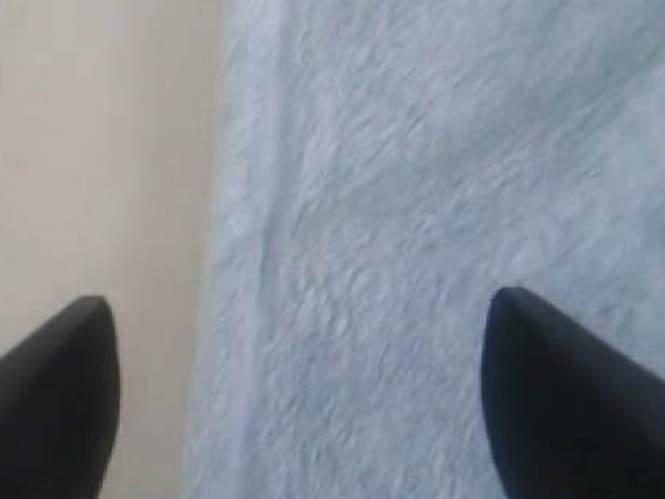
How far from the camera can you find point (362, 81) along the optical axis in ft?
0.707

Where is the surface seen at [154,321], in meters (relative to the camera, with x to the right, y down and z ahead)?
(-0.054, 0.021, 0.231)

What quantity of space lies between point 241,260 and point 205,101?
51 mm

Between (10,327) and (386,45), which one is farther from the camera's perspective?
(10,327)

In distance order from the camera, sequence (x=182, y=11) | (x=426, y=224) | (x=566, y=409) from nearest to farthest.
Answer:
(x=566, y=409) → (x=426, y=224) → (x=182, y=11)

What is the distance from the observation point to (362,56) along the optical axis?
0.216 metres

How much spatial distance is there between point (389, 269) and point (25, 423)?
0.137 m

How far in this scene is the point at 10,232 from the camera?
245 mm

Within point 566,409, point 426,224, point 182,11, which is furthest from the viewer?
point 182,11

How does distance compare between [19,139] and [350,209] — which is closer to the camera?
[350,209]

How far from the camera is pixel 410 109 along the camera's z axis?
0.694 feet

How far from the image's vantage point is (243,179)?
22.6 centimetres

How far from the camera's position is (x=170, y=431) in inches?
8.94

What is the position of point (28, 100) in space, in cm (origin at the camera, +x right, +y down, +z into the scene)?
(-10.1, -4.9, 24.7)

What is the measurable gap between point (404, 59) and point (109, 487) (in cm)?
15.1

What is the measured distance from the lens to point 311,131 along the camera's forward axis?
0.718 ft

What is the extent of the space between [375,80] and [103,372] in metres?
0.131

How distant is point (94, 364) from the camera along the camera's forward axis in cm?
10.6

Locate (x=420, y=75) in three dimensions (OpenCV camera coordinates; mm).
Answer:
(25, -49, 212)

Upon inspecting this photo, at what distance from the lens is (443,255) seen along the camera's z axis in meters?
0.208

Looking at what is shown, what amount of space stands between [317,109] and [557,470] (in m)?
0.141

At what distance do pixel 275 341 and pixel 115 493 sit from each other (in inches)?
2.64

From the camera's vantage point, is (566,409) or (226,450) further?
(226,450)
